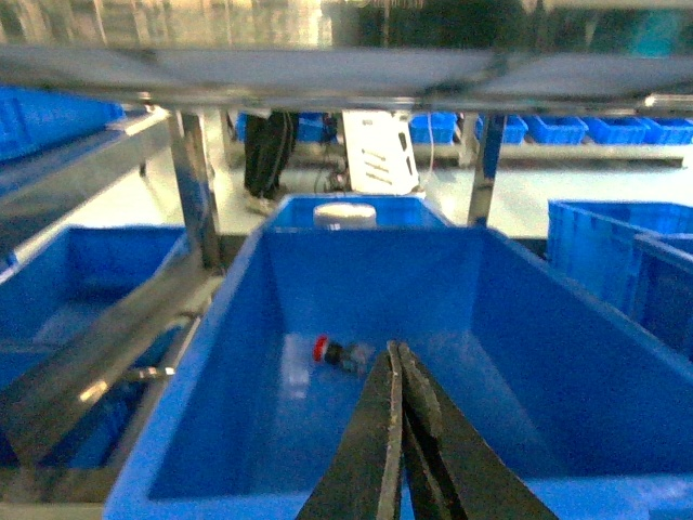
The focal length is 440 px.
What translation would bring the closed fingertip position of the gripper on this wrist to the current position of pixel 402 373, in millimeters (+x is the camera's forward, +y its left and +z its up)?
(-14, -1, 2)

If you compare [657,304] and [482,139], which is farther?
[482,139]

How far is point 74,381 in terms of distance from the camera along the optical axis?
1.854 ft

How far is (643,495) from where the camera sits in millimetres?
198

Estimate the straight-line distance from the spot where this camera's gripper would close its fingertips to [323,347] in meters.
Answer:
0.501

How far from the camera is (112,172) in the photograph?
704 mm

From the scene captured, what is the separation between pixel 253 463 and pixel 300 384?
13.7 centimetres

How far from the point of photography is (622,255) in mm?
776

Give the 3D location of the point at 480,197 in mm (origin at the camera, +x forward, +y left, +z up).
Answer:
(1014, -290, 165)

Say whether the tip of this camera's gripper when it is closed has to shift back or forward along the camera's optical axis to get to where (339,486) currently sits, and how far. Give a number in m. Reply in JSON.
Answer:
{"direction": "back", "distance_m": 0.037}

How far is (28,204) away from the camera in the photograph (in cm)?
51.3

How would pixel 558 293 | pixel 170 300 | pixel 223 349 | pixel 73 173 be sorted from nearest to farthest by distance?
pixel 223 349 → pixel 558 293 → pixel 73 173 → pixel 170 300

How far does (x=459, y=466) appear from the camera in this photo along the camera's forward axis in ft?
0.217

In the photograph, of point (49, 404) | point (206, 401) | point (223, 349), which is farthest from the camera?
point (49, 404)

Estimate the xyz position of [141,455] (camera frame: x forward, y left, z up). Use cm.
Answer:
(21.9, 10.7, -9.4)

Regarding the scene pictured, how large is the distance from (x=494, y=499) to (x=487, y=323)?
1.955ft

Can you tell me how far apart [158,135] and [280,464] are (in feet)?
2.315

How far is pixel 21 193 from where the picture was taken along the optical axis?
0.504 meters

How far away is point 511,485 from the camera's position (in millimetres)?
63

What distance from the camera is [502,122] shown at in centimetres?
91.1

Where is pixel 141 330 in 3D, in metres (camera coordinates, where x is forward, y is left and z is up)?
(0.727, 0.354, -0.104)

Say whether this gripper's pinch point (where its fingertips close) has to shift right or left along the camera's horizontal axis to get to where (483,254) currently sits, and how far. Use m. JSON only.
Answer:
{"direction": "right", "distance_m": 0.180}

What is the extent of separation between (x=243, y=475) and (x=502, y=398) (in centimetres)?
31.7

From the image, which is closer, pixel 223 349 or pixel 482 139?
pixel 223 349

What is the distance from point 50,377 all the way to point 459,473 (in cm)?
62.3

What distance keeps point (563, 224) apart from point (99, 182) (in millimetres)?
915

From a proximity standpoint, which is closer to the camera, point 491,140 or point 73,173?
point 73,173
